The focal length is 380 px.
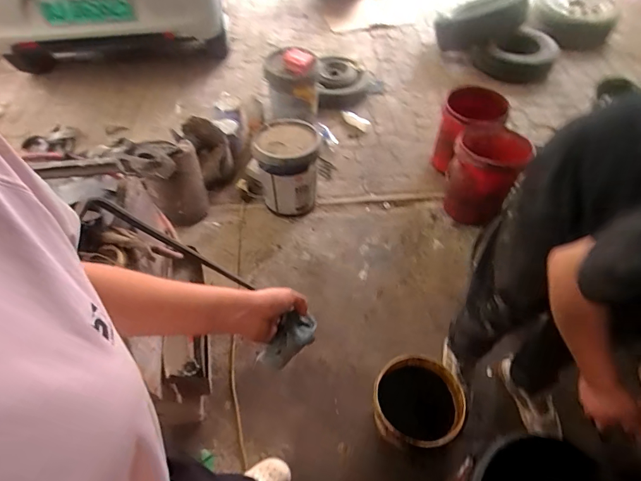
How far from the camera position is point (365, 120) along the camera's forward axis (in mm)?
2173

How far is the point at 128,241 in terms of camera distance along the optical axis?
0.809 m

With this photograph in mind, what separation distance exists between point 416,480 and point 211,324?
1.076 meters

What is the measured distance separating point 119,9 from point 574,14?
2.424m

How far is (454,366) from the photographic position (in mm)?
1309

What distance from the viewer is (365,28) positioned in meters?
2.571

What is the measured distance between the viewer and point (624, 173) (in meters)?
0.649

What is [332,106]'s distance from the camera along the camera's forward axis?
2.265 meters

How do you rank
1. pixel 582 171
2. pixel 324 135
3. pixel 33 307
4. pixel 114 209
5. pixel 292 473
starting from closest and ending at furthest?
pixel 33 307 → pixel 582 171 → pixel 114 209 → pixel 292 473 → pixel 324 135

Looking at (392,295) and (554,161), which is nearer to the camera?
(554,161)

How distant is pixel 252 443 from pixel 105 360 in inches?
46.66

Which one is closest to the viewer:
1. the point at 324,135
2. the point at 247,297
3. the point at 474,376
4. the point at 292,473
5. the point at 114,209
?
the point at 247,297

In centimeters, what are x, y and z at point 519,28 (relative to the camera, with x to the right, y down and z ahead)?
(104.2, -110.8, 199.0)

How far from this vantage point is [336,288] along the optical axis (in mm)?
1606

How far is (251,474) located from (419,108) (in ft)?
7.095

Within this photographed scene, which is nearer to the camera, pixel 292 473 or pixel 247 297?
pixel 247 297

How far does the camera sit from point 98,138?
7.127 ft

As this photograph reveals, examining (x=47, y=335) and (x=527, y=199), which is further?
(x=527, y=199)

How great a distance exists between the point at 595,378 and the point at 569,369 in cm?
57.6

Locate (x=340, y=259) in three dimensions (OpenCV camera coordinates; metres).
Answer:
(0.088, 0.082, 1.685)

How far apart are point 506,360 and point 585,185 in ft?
2.715

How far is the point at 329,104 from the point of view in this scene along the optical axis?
226.6 cm

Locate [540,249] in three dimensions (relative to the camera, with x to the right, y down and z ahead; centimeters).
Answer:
(46.5, 1.8, 80.7)
